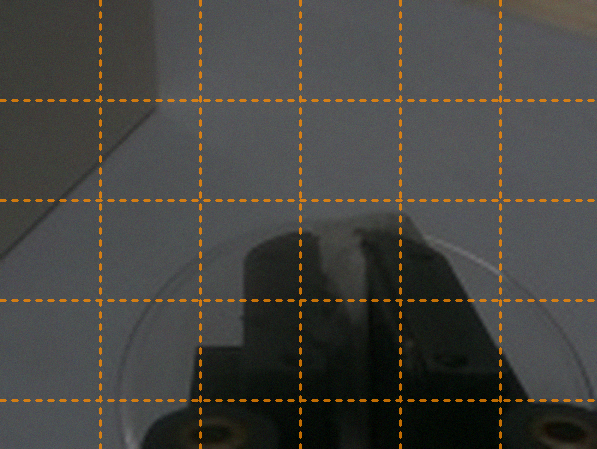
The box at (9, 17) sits 8.8 inches from the camera.
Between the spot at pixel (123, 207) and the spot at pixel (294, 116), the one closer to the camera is the spot at pixel (123, 207).
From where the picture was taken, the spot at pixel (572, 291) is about 10.6 inches away.
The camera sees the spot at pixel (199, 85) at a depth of 13.1 inches.
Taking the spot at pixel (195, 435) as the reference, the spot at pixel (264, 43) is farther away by 11.2 inches.
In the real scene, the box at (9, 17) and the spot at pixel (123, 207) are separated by 3.1 inches, point to point.
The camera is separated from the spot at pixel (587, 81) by 13.9 inches.
